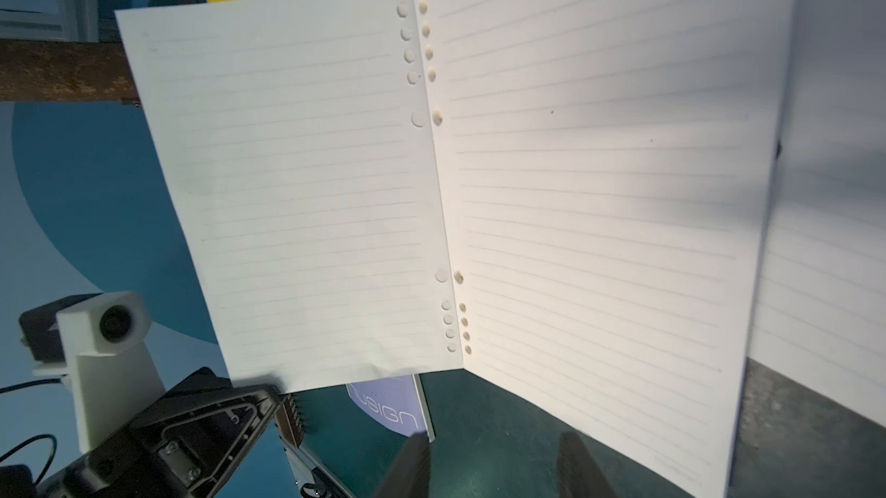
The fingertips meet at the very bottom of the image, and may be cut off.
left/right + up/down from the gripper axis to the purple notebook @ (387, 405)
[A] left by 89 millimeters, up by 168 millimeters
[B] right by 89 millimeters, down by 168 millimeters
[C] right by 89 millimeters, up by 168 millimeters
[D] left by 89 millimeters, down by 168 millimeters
[D] left by 89 millimeters, down by 168 millimeters
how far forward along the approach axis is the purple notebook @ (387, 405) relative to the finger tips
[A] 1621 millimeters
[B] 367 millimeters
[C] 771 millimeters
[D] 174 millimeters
[D] 174 millimeters
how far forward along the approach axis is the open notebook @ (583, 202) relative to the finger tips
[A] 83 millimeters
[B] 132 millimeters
[A] 83 millimeters
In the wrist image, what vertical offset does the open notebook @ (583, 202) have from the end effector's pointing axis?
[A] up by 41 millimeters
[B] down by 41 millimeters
[A] up by 41 millimeters
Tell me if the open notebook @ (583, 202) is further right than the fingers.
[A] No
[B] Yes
[B] Yes
